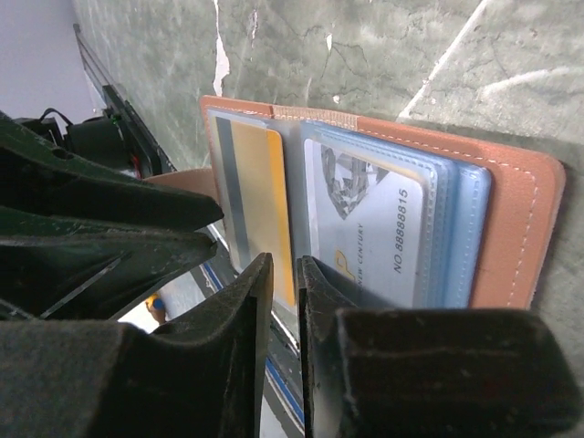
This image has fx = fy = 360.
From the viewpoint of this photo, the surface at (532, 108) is 3 in away.
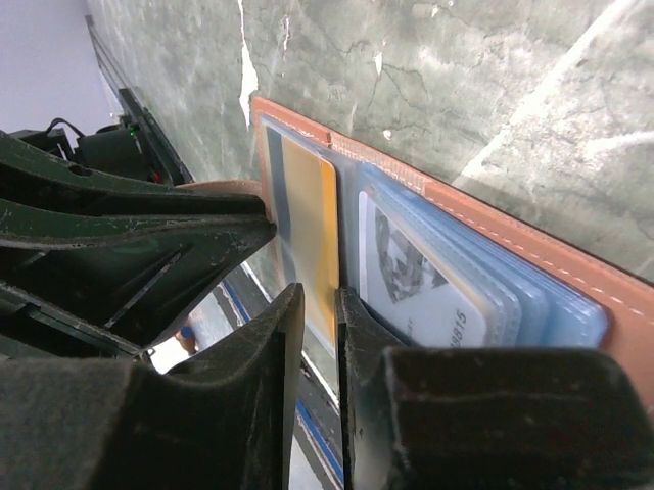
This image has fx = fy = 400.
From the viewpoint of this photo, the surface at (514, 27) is 3 in away.
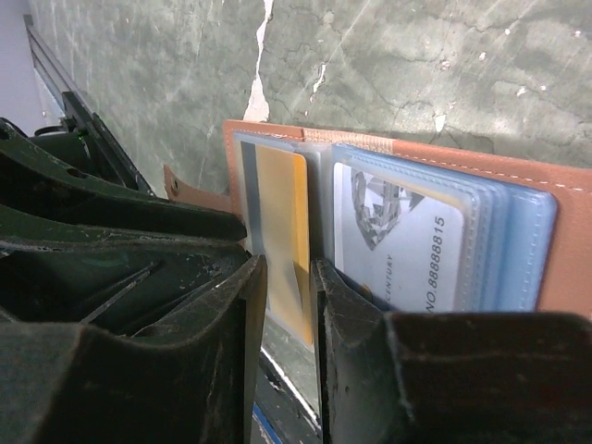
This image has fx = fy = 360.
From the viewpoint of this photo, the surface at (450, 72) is 4 in away.
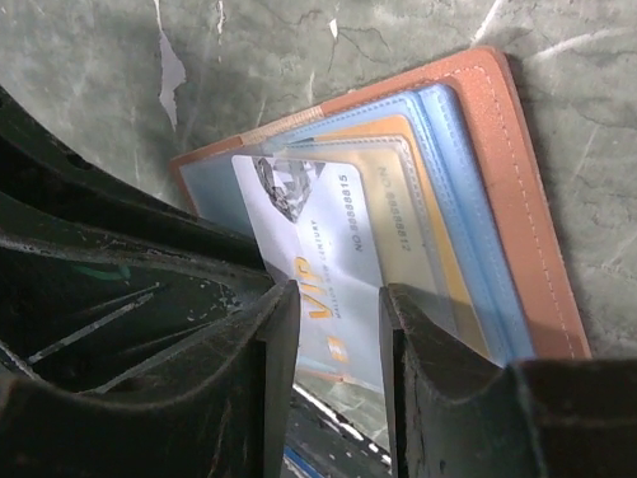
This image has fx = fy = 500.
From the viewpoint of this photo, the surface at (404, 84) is 5 in away.
